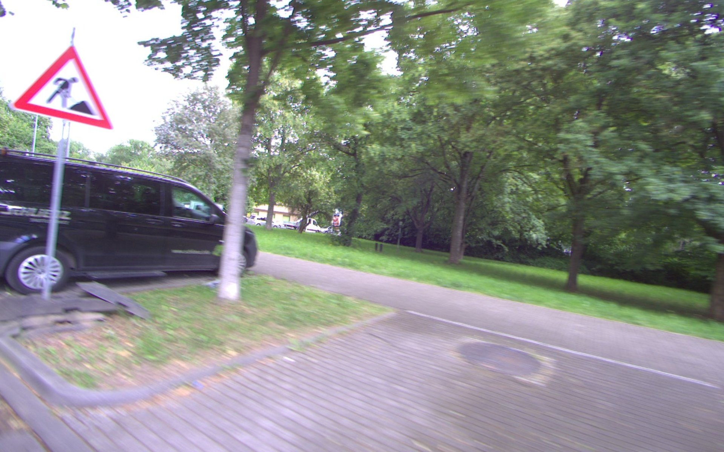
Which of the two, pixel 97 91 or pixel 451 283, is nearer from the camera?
pixel 97 91

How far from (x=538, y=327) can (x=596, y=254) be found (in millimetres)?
33143

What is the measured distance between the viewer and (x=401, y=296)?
24.9 feet

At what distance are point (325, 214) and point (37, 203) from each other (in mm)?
35391

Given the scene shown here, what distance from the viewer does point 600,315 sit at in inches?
306

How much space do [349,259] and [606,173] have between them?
7599 mm

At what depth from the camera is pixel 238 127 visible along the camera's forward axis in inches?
202

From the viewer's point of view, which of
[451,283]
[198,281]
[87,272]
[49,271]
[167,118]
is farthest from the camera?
[167,118]

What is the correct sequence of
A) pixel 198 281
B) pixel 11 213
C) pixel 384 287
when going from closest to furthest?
pixel 11 213 < pixel 198 281 < pixel 384 287

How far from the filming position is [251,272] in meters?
8.12

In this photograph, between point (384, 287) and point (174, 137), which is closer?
point (384, 287)

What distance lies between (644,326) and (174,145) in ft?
72.6

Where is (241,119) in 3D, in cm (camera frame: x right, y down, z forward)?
(-171, -157, 522)

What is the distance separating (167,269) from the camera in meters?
6.71

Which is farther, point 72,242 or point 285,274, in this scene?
point 285,274

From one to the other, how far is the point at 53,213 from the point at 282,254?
7.43 meters

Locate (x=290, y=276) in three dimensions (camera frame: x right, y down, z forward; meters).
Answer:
(-1.65, 0.87, 8.34)

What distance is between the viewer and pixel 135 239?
6083 mm

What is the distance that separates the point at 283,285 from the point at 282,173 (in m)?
26.4

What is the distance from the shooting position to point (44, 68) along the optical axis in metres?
3.53

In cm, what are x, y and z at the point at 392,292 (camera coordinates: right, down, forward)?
(60, 115, 787)

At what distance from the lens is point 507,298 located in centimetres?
867

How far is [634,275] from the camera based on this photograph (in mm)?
30335
